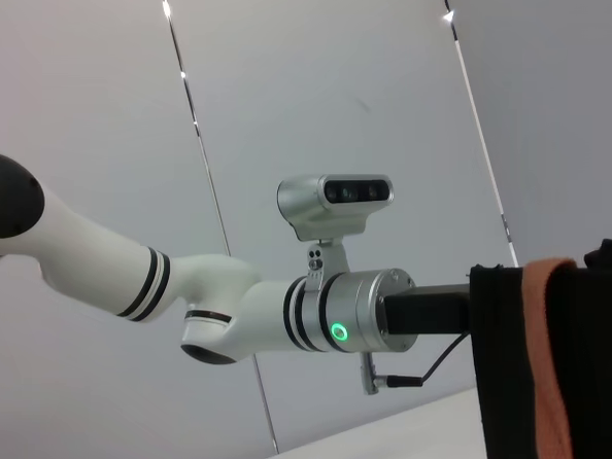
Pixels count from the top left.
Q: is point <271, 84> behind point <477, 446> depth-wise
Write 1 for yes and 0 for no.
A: 1
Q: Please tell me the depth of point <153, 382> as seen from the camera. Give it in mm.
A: 803 mm.
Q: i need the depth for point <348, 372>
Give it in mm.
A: 857 mm.
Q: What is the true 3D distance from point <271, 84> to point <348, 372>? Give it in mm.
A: 411 mm.
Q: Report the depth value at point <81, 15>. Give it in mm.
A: 826 mm.
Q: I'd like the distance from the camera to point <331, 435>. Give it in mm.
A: 847 mm.
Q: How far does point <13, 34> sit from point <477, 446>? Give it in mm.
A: 756 mm.
